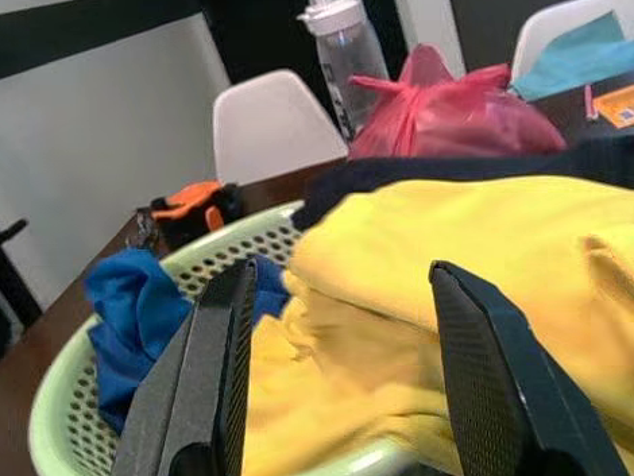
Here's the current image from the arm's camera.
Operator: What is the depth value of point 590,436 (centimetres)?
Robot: 7.1 centimetres, roughly.
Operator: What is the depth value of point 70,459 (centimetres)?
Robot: 25.9 centimetres, roughly.
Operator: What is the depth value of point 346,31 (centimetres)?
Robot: 57.7 centimetres, roughly.
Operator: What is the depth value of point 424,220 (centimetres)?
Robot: 22.3 centimetres, roughly.
